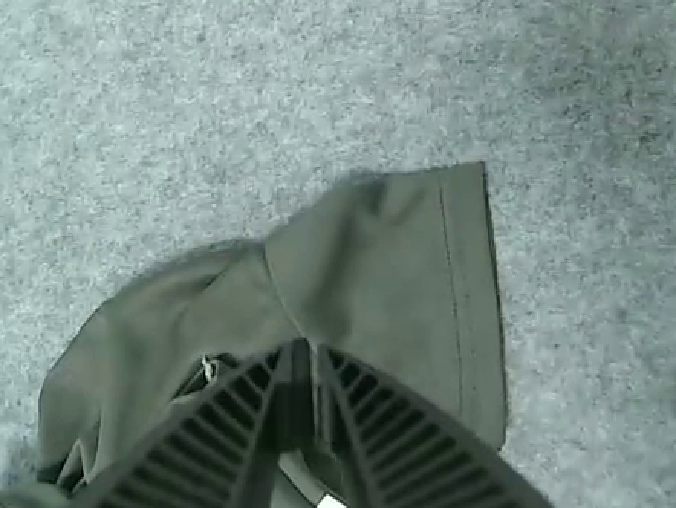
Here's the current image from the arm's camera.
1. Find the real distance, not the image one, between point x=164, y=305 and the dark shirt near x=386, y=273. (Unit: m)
Approximately 0.095 meters
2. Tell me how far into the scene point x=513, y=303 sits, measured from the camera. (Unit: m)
Approximately 0.275 meters
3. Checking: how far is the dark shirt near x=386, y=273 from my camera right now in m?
Approximately 0.281 meters
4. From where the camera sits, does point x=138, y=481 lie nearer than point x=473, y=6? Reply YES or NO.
YES
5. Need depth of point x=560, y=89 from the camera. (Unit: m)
Approximately 0.274 meters
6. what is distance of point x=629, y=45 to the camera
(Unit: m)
Approximately 0.268 meters
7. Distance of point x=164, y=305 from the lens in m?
Approximately 0.294 meters
